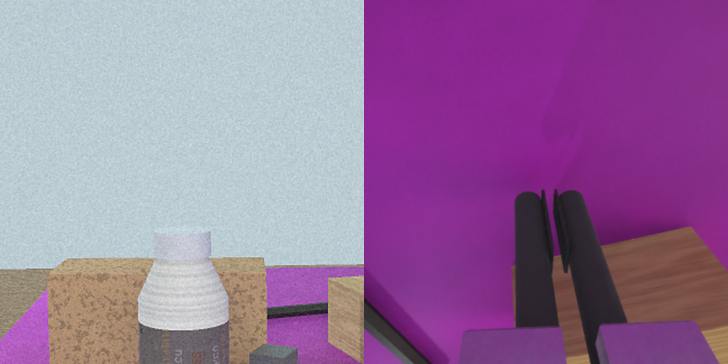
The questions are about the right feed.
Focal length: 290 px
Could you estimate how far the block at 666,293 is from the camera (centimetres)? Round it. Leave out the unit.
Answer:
13
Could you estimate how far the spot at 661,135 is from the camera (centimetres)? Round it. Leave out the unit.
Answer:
12
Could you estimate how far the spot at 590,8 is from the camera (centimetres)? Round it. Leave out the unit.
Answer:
9
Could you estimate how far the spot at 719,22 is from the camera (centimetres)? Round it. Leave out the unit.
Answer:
10
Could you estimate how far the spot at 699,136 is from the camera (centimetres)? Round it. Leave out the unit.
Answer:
12
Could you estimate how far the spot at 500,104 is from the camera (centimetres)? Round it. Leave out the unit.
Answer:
10
